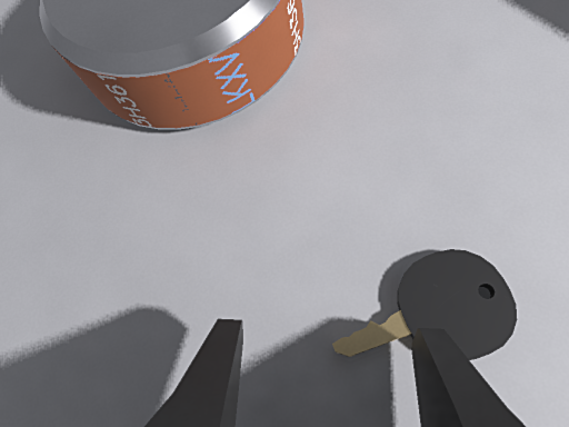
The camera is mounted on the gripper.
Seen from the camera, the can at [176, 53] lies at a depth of 0.113 meters.
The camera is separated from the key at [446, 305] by 0.106 meters.
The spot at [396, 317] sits 0.107 meters from the camera.
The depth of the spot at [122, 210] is 0.135 meters.
